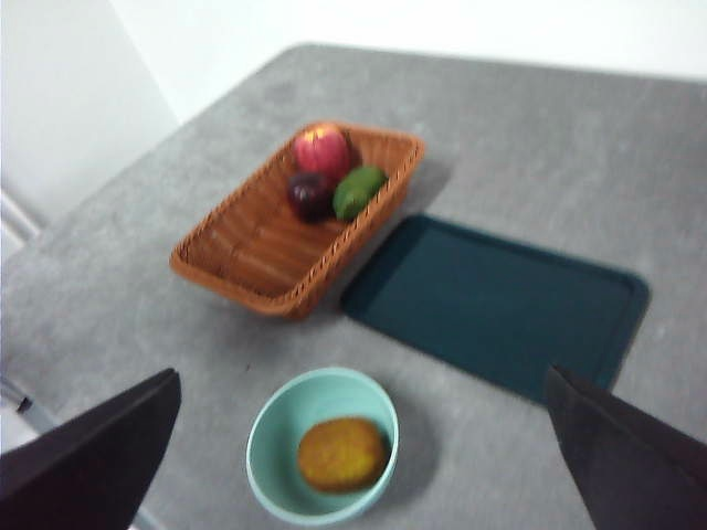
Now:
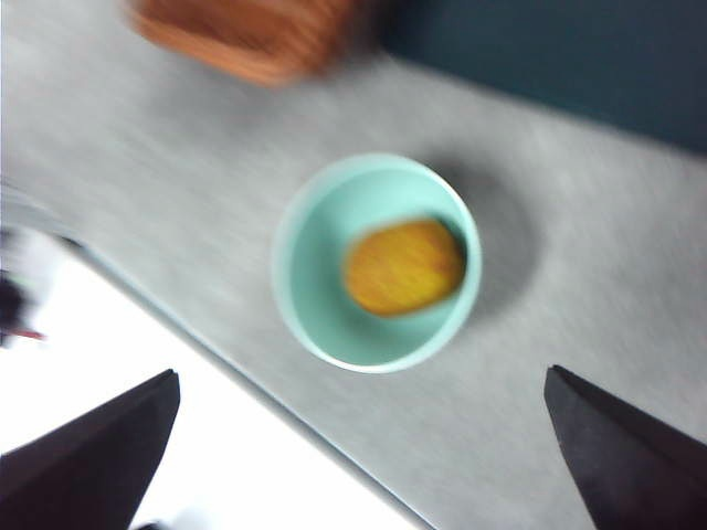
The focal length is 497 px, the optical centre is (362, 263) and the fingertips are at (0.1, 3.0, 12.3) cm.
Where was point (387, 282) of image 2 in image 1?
[330, 456]
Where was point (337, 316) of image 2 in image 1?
[282, 488]
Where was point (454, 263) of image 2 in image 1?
[381, 451]
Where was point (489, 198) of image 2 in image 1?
[407, 416]
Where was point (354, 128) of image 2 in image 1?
[316, 357]
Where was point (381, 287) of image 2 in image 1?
[324, 459]
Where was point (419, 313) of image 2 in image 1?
[346, 491]
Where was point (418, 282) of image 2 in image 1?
[353, 458]
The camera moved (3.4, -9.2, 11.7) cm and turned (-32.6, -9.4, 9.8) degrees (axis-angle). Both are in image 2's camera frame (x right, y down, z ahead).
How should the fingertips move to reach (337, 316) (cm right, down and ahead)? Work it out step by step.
In image 1: (282, 488)
Lens distortion: small
Corrected for the turn = (282, 488) rotated by (32.6, 9.4, -9.8) degrees = (382, 194)
Disparity in y = 194 - 316 = -122 px
Pixels from centre = 194 - 263 = -69 px
Depth = (focal length * move down - pixels from centre * move ahead) / disparity = (497 * (-9.2) - (-69) * 11.7) / (-122) = (-4572.4 - (-807.3)) / (-122) = -3765.1 / (-122) = 30.9 cm
Right of the camera = (x - centre x) * depth / focal length = (337 - 362) * 30.9 / 497 = -1.6 cm
Down from the camera = (y - centre y) * depth / focal length = (316 - 263) * 30.9 / 497 = 3.3 cm
From the fingertips = (right, down, depth) - fingertips = (-1.6, 3.3, 30.9) - (0.1, 3.0, 12.3) = (-1.7, 0.3, 18.6) cm
Would the fingertips close on that exact spot? no
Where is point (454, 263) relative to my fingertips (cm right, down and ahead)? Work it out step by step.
In image 1: (381, 451)
Lens distortion: small
Corrected for the turn = (381, 451) rotated by (32.6, 9.4, -9.8) degrees = (470, 147)
Disparity in y = 147 - 263 = -116 px
Pixels from centre = 147 - 263 = -116 px
Depth = (focal length * move down - pixels from centre * move ahead) / disparity = (497 * (-9.2) - (-116) * 11.7) / (-116) = (-4572.4 - (-1357.2)) / (-116) = -3215.2 / (-116) = 27.7 cm
Right of the camera = (x - centre x) * depth / focal length = (454 - 362) * 27.7 / 497 = 5.1 cm
Down from the camera = (y - centre y) * depth / focal length = (263 - 263) * 27.7 / 497 = 0.0 cm
From the fingertips = (right, down, depth) - fingertips = (5.1, 0.0, 27.7) - (0.1, 3.0, 12.3) = (5.0, -3.0, 15.4) cm
Would the fingertips close on that exact spot? no
